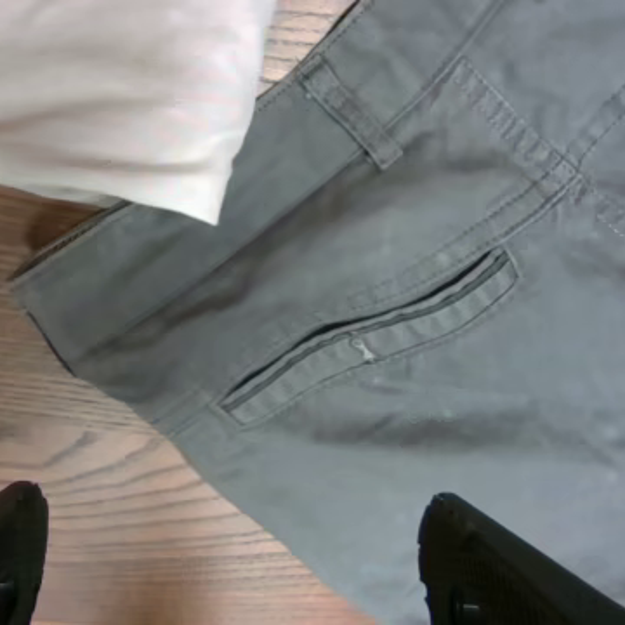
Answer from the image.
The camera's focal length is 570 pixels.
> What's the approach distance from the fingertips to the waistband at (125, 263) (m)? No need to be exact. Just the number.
0.15
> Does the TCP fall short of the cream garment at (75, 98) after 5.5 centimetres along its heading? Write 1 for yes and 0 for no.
1
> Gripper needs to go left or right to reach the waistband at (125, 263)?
left
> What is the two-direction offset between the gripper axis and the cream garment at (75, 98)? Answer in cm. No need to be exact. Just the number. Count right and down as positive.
-5, -6
